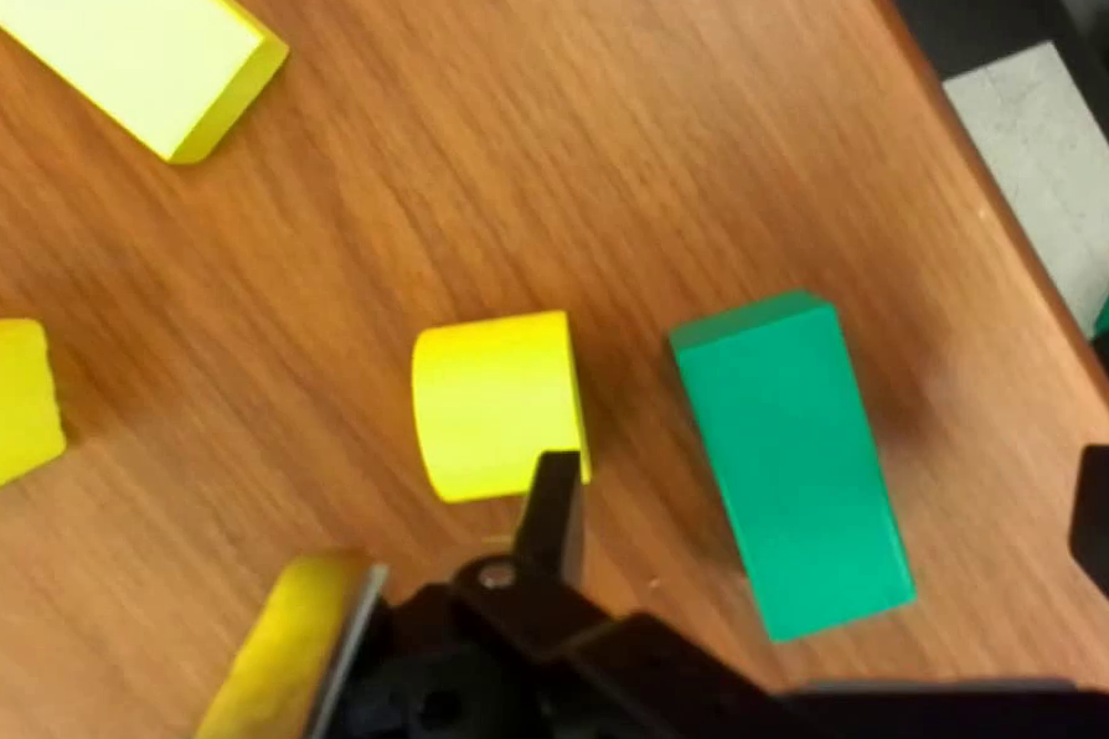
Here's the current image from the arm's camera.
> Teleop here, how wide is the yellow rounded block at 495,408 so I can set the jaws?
about 33 mm
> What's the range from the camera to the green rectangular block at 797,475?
about 176 mm
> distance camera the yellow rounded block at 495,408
about 180 mm
